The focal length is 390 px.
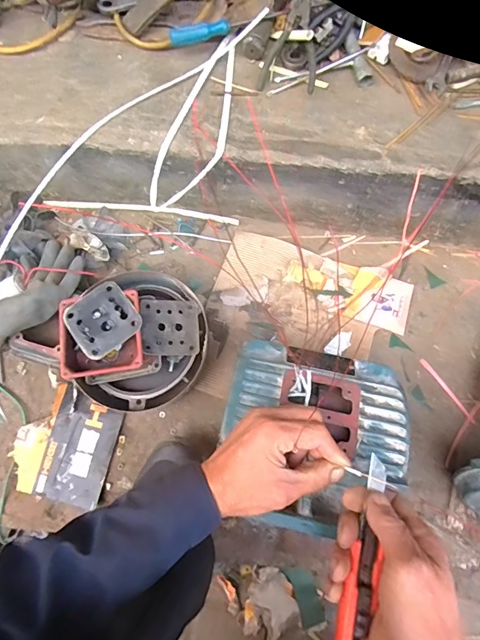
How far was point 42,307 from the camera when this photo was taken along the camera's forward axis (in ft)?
1.921

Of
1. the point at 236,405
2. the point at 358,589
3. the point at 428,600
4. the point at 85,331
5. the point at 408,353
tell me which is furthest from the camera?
the point at 408,353

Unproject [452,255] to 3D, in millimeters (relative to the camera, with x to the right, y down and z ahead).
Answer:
(375, -116, 685)

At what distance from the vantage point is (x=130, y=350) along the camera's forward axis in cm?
56.7

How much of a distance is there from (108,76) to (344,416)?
57.6 cm

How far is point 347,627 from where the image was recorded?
0.317m

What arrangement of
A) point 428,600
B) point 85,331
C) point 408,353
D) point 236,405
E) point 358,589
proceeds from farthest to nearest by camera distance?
point 408,353 > point 85,331 > point 236,405 > point 358,589 > point 428,600

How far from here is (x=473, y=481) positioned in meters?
0.481

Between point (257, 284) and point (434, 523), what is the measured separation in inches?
16.84

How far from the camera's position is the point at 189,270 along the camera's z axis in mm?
674

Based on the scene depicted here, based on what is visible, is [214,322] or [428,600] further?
[214,322]

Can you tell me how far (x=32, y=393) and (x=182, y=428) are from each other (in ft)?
0.811

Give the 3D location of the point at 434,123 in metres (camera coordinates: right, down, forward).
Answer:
(0.279, -0.283, 0.543)

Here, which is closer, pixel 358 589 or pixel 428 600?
pixel 428 600

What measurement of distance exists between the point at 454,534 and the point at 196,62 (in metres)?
0.785

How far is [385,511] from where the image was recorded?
0.329m

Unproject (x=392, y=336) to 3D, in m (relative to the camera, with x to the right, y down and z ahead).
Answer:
(0.246, 0.025, 0.639)

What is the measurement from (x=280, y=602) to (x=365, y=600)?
44.2cm

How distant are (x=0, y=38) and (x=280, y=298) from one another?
60.7 centimetres

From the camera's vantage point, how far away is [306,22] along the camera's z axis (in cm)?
53.6

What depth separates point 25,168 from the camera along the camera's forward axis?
2.088 ft

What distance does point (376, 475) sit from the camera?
35.7cm

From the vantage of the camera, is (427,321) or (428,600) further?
(427,321)
